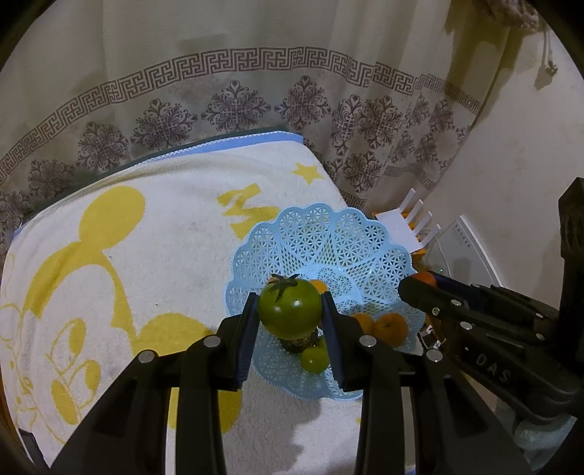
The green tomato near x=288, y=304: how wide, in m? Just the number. 0.032
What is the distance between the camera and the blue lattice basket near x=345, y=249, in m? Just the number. 0.285
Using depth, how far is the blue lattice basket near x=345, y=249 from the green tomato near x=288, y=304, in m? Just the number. 0.196
